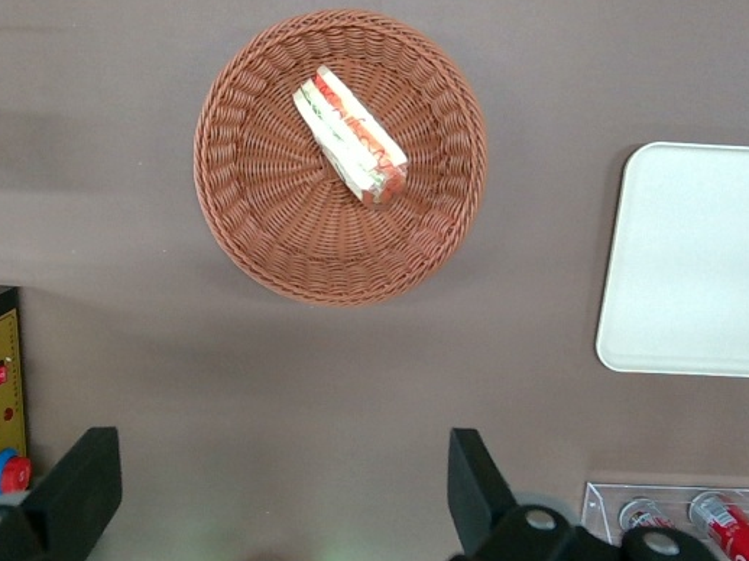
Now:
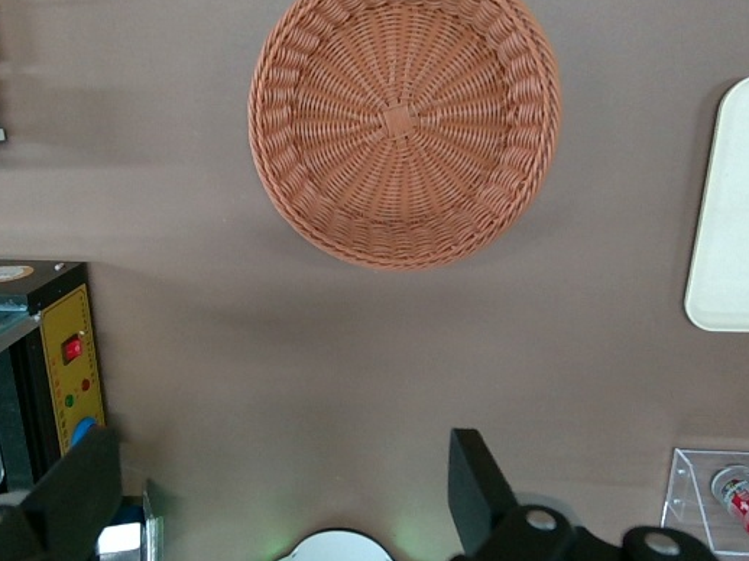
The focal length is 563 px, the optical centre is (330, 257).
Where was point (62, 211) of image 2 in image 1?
out of view
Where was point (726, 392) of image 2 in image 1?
[632, 429]
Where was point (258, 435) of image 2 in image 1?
[187, 469]
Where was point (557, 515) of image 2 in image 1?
on the gripper
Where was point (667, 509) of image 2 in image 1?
hidden
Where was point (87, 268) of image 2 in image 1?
[19, 293]
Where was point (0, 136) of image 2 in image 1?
out of view
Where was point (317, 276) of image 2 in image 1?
[254, 309]
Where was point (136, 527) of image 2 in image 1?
out of view
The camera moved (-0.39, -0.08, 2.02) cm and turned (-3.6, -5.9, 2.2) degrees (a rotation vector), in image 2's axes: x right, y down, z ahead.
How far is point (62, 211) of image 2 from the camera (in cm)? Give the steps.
In image 1: out of view, so can't triangulate
Depth by eye ≈ 64.8 cm
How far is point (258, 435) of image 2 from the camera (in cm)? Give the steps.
In image 1: (187, 469)
Lens distortion: small
Without the rotation = (187, 469) rotated by (3.6, 5.9, -2.2) degrees = (257, 430)
Disparity in y = 430 − 435 = -5 px, too small to triangulate
Depth by eye ≈ 70.8 cm
